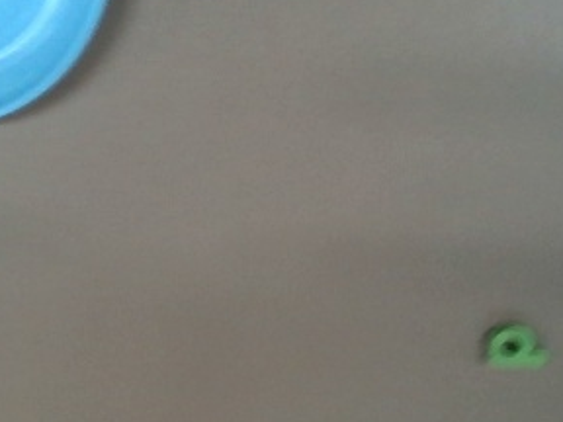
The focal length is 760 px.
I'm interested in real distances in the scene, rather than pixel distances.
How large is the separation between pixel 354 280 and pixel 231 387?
0.101 meters

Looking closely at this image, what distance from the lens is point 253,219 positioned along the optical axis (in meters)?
0.438

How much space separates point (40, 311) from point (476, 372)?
0.266 metres

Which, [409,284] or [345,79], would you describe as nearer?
[345,79]

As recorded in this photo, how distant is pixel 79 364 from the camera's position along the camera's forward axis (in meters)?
0.456

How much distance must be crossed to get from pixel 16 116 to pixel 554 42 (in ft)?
0.968

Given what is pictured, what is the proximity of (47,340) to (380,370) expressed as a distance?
203mm

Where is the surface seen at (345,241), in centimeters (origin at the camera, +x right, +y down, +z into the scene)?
(3.5, 1.8, 44.3)

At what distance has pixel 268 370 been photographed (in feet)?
1.515

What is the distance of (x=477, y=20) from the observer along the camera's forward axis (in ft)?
1.364

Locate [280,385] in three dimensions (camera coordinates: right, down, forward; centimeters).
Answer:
(-0.1, 10.7, 46.5)

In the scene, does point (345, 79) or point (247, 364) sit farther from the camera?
point (247, 364)

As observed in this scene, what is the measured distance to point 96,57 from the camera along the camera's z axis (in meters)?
0.410

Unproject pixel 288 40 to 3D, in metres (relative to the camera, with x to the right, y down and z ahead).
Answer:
(0.003, -0.092, 0.413)

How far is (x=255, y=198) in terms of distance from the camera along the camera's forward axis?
1.425ft

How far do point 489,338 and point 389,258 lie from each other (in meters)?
0.079

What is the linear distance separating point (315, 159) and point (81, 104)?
0.442ft

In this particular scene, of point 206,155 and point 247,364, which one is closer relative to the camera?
point 206,155

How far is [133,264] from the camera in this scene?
441 millimetres

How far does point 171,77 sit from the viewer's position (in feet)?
1.361

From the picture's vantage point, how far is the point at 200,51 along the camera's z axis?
1.353 feet
